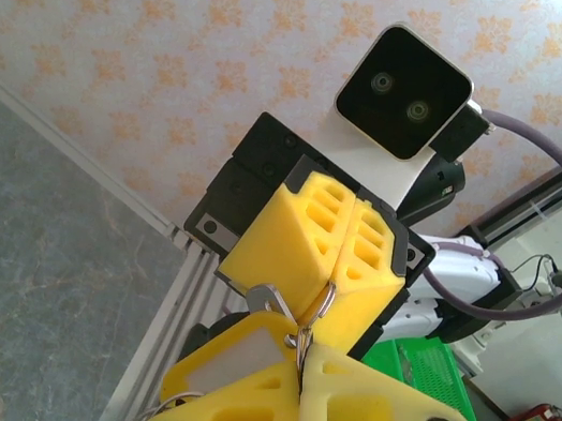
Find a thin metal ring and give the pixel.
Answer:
(327,300)

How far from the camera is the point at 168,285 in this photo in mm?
590

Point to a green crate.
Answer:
(429, 371)

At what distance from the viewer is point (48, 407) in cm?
38.1

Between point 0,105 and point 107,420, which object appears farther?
point 0,105

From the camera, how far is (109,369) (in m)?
0.448

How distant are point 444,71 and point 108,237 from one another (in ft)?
1.671

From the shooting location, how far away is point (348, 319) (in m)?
0.118

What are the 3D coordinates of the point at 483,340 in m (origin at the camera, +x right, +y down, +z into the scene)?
(0.618, 0.397, 1.258)

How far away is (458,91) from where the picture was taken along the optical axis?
0.159 m

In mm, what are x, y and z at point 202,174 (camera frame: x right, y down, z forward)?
(-132, -61, 715)

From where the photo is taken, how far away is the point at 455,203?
0.688m

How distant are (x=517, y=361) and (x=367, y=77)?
13.119 feet

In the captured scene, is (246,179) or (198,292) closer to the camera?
(246,179)

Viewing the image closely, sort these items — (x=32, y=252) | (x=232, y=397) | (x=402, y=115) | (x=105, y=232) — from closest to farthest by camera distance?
(x=232, y=397), (x=402, y=115), (x=32, y=252), (x=105, y=232)

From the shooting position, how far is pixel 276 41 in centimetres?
60.8

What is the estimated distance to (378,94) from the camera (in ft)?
0.546

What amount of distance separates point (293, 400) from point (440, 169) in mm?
209

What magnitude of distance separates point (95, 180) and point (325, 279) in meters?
0.583
